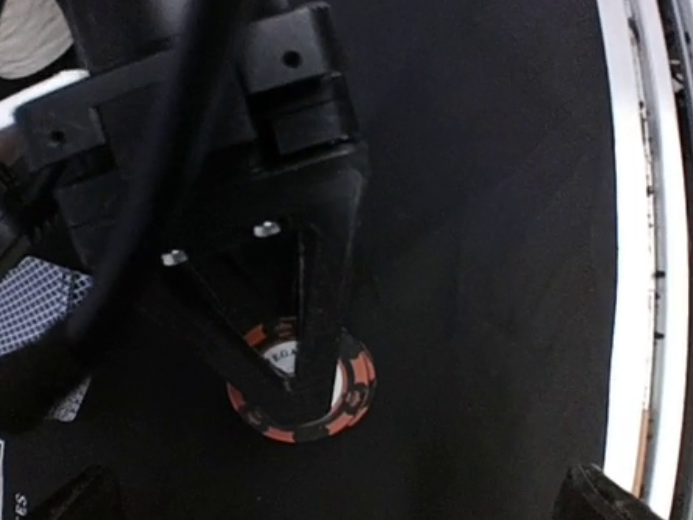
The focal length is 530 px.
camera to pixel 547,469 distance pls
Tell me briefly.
Close to 0.164 meters.
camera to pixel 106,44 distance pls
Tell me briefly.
Close to 0.104 meters.
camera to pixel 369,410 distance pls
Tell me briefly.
Close to 0.181 meters.
